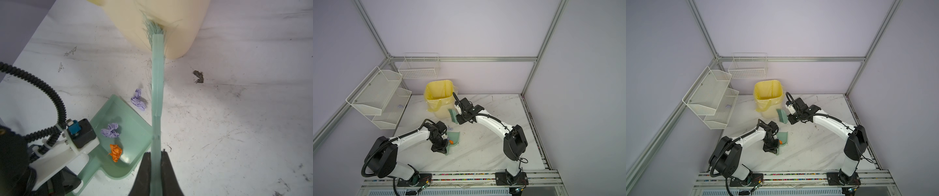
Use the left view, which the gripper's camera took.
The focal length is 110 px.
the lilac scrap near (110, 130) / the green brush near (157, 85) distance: 0.225 m
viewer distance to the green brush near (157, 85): 0.092 m
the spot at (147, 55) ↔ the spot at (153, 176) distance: 0.255 m
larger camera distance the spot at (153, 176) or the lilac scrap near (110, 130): the lilac scrap near (110, 130)
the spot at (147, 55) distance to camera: 0.284 m
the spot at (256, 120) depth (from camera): 0.223 m
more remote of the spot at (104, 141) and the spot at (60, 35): the spot at (60, 35)
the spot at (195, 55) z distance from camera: 0.262 m
